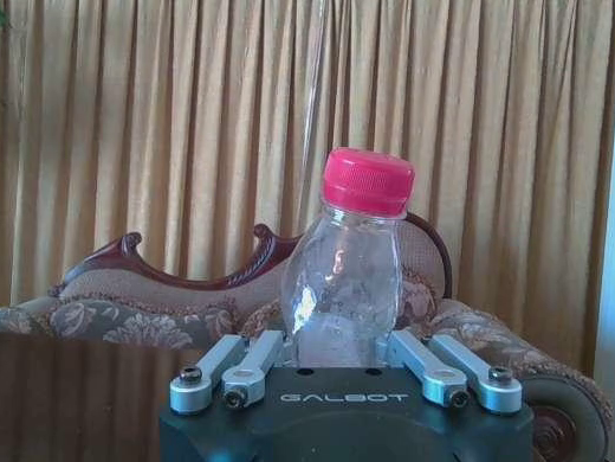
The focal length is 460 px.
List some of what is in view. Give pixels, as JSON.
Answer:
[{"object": "bottle", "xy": [344, 278]}]

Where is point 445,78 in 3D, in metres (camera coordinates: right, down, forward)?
(0.740, -0.818, 2.463)

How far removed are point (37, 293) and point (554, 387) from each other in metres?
2.525

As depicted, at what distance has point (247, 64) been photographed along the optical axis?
2449mm

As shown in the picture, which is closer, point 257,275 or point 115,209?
point 257,275

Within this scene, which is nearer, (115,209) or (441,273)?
(441,273)

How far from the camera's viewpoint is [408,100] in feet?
8.128

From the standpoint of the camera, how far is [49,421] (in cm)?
53.4

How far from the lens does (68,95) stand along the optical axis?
2.483 metres

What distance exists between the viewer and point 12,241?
251.8 centimetres

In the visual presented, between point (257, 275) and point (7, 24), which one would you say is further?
point (7, 24)

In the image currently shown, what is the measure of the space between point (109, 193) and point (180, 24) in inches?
39.16

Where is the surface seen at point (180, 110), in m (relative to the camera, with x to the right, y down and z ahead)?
(-0.683, -0.646, 2.464)

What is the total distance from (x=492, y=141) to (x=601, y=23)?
846 millimetres

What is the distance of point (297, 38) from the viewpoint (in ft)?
7.961

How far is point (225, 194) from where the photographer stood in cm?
250.1

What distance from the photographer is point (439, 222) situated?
98.29 inches

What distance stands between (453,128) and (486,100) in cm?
23.1
